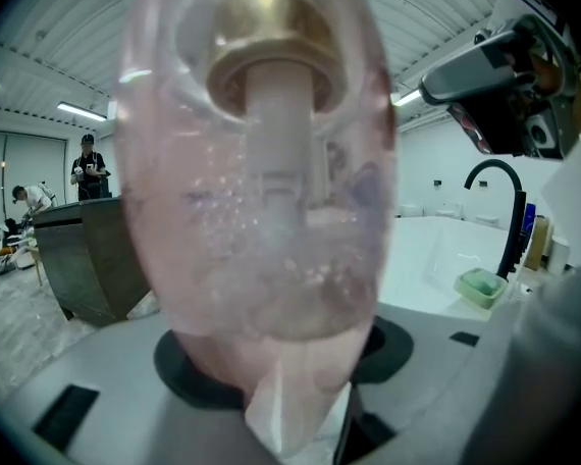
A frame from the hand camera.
How far is point (412, 153) from where the picture was taken? Use metres. Roughly is fine. -> 3.2
Which object, point (418, 187) or point (403, 98), has more distance to the camera? -> point (418, 187)
Range to point (417, 187)? Use metres. Roughly is fine. -> 3.3
